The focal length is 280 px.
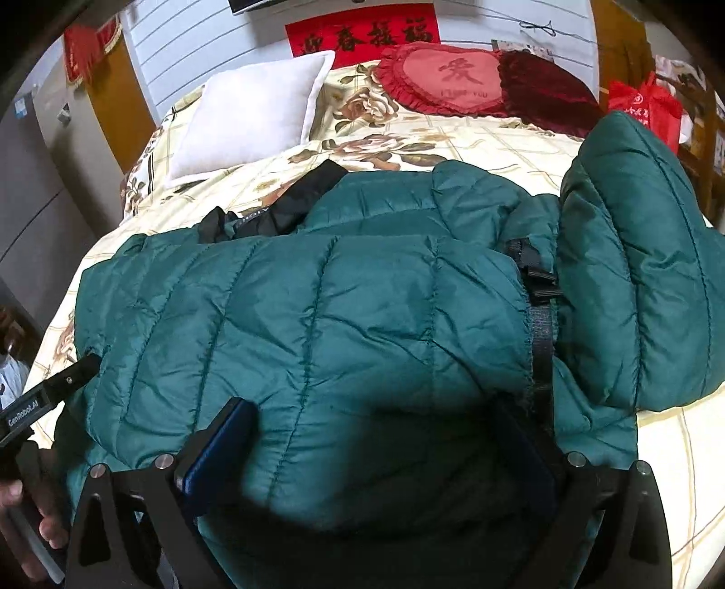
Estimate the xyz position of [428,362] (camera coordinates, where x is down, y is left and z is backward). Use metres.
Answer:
(0.015, -0.024, -0.102)

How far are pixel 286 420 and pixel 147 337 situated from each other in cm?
10.3

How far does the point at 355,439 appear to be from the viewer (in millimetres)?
95

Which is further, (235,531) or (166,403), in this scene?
(166,403)

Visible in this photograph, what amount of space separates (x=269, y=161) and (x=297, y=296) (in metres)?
0.488

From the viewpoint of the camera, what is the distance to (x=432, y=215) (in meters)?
0.182

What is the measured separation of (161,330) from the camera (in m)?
0.127

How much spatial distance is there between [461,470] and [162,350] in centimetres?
14.9

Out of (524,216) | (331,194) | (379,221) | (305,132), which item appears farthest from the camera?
(305,132)

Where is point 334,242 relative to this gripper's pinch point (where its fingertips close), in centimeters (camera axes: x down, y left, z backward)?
(-7.8, 1.7, -1.2)

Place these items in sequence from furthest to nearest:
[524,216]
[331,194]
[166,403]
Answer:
[331,194] → [524,216] → [166,403]

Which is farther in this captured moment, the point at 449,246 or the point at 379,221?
the point at 379,221

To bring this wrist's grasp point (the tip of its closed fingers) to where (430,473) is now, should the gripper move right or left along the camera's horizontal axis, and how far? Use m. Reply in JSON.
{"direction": "right", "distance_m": 0.022}

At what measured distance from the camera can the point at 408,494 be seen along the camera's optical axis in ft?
0.275

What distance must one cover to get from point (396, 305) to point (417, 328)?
0.041ft

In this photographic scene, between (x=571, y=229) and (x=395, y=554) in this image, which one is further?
(x=571, y=229)

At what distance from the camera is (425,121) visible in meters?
0.592

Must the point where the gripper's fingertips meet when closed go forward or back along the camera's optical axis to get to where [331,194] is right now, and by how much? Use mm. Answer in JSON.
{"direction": "forward", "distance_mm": 96}

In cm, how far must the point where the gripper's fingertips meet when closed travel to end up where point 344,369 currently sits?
3.1

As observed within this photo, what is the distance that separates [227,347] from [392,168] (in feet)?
0.992

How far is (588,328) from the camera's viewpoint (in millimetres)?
90

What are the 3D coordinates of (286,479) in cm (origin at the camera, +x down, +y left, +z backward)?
(5.9, 3.0, -9.1)

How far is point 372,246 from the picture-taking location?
0.132 metres

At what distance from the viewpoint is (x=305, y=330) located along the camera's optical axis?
113 millimetres

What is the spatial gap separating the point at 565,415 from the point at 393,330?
84 mm

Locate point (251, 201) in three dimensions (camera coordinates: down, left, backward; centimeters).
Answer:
(-17.0, 16.1, -34.5)

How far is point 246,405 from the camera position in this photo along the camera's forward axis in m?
0.100
